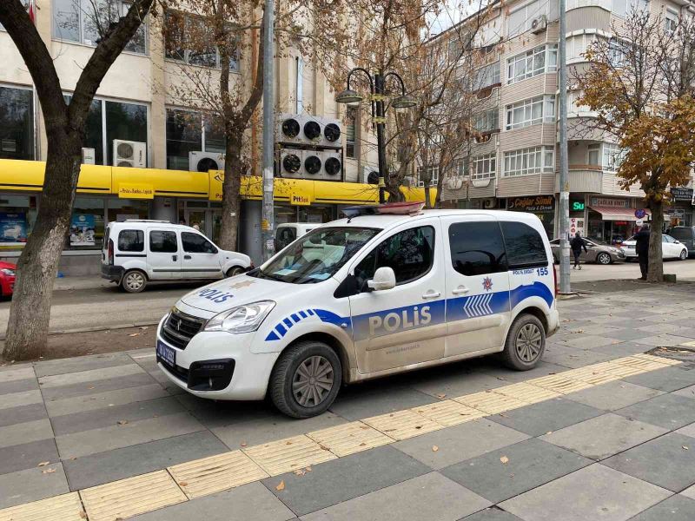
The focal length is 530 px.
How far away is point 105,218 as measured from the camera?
19031mm

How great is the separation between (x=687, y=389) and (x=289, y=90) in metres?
20.0

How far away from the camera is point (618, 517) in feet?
10.4

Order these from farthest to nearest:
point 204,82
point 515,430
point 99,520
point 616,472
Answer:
point 204,82
point 515,430
point 616,472
point 99,520

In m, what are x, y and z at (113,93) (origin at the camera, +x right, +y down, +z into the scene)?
(-8.34, -5.96, 18.75)

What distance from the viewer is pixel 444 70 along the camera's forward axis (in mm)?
14508

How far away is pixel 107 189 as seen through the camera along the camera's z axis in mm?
17438

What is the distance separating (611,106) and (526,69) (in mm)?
20769

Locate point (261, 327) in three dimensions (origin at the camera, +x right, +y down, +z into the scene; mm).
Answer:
(-729, 568, 4438)

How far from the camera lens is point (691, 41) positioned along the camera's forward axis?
52.4 feet

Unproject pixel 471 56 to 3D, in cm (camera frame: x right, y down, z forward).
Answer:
(377, -623, 1603)

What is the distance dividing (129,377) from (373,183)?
60.6ft

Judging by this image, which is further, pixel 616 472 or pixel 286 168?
pixel 286 168

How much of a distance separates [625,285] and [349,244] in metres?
13.6

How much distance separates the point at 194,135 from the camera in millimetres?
20891

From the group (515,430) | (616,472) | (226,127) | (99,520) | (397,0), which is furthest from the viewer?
(226,127)

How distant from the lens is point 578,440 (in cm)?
426

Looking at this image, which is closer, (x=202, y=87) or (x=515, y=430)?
(x=515, y=430)

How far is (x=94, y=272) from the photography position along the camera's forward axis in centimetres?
1870

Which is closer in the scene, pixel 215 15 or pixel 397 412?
pixel 397 412

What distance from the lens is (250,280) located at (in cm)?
539

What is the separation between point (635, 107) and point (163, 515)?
650 inches

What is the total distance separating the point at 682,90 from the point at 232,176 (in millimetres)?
14074
